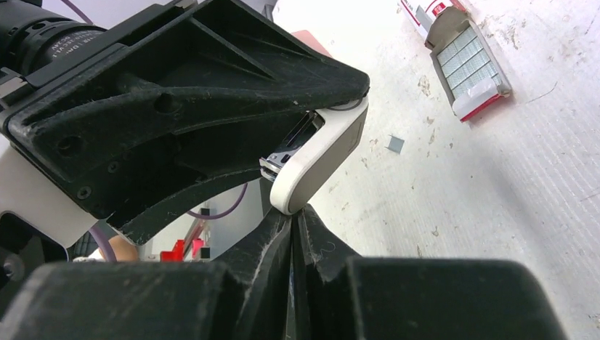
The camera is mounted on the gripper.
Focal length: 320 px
closer: the spot at (x=136, y=159) or the spot at (x=505, y=132) ... The spot at (x=136, y=159).
the spot at (x=19, y=202) depth estimate ... 4.7 inches.
depth to the spot at (x=333, y=66) ... 5.3 inches.
